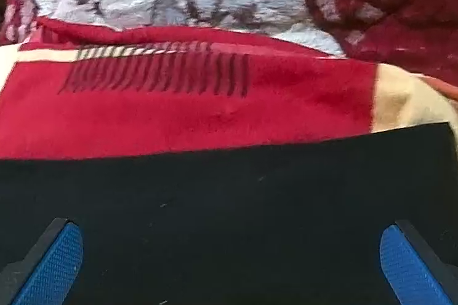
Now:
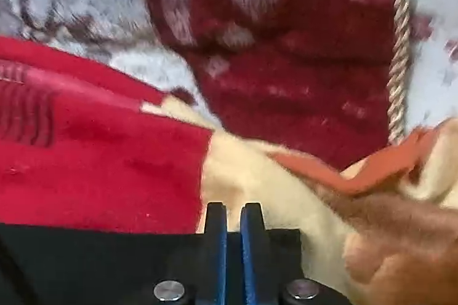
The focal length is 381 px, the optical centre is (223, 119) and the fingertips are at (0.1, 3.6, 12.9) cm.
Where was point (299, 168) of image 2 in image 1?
[437, 86]
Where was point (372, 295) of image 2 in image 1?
out of view
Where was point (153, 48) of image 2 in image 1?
[305, 28]
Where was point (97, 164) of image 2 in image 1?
[290, 99]
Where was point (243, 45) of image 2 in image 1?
[375, 18]
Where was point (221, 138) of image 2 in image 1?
[386, 67]
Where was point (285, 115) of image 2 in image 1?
[411, 66]
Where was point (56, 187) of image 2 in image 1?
[259, 120]
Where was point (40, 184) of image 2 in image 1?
[244, 120]
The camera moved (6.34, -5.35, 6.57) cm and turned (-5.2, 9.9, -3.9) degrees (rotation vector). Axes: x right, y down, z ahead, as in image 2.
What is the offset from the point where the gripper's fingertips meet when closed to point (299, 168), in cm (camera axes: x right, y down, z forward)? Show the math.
Same point in image 1: (437, 86)
Lens distortion: significant, but it mostly cancels in the depth
With the camera's turn undone = (437, 86) rotated by (5.2, -9.9, 3.9) degrees = (362, 66)
Disparity in y = 66 - 168 = -102 px
Pixels from centre = 66 - 119 = -53 px
Depth = (focal length * move down - pixels from centre * move ahead) / disparity = (381 * (-5.35) - (-53) * 6.57) / (-102) = (-2038.35 - (-348.21)) / (-102) = -1690.14 / (-102) = 16.6 cm
Right of the camera = (x - centre x) * depth / focal length = (299 - 223) * 16.6 / 381 = 3.3 cm
Down from the camera = (y - centre y) * depth / focal length = (168 - 119) * 16.6 / 381 = 2.1 cm
From the fingertips = (right, down, depth) - fingertips = (3.3, 2.1, 16.6) - (0.1, 3.6, 12.9) = (3.2, -1.5, 3.7) cm
Between the fingers? no
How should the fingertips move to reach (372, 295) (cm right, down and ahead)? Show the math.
Same point in image 1: out of view, so can't triangulate
Estimated depth: about 14.2 cm
Right of the camera: about 6.4 cm
Down from the camera: about 7.6 cm
From the fingertips = (right, down, depth) - fingertips = (6.4, 7.6, 14.2) - (0.1, 3.6, 12.9) = (6.3, 4.0, 1.3) cm
Between the fingers? no
